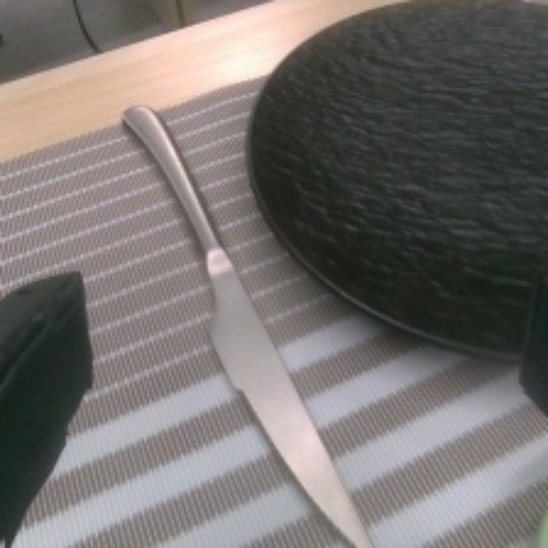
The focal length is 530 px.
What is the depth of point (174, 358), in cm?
20.1
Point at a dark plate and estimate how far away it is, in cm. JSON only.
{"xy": [492, 148], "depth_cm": 23.4}
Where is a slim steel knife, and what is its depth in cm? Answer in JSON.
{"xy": [245, 348], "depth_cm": 20.1}
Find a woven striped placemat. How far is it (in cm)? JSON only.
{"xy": [170, 485], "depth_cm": 17.6}
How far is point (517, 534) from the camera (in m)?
0.163
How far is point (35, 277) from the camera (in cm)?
22.6
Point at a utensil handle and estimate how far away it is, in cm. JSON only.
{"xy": [145, 123], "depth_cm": 26.4}
